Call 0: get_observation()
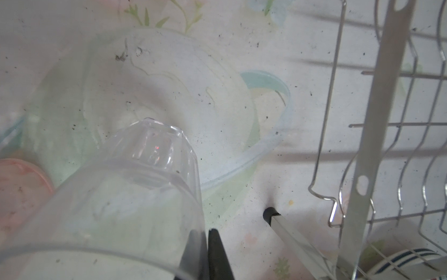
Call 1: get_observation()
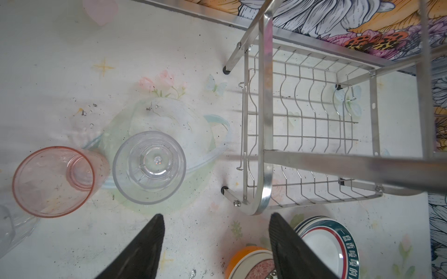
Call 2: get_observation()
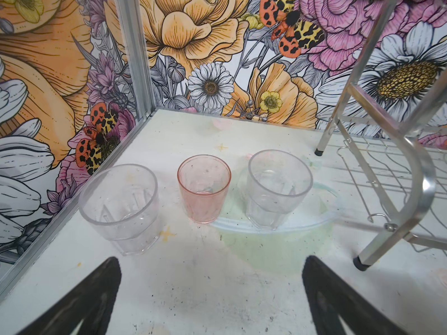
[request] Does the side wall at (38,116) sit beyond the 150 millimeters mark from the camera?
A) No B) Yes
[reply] B
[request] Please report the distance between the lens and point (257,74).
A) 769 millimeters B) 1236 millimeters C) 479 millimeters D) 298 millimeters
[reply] C
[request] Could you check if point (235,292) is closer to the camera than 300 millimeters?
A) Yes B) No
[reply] A
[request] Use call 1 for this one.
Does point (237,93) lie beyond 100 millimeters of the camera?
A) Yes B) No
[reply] A
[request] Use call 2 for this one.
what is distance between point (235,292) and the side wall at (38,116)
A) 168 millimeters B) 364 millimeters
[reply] B
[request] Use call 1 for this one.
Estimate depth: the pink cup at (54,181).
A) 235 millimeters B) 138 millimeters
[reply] A
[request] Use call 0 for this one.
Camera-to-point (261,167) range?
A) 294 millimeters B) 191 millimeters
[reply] B
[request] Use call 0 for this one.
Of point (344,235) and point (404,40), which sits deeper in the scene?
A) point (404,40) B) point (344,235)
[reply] B
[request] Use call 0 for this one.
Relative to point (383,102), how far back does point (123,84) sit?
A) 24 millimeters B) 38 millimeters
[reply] A
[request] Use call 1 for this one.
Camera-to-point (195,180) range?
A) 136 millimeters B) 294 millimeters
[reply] B
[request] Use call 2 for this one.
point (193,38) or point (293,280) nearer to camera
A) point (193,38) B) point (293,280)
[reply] B
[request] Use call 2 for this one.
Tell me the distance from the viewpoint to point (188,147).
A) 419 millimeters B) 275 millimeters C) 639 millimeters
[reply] A
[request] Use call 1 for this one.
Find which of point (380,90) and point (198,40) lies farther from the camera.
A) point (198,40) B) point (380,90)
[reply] B
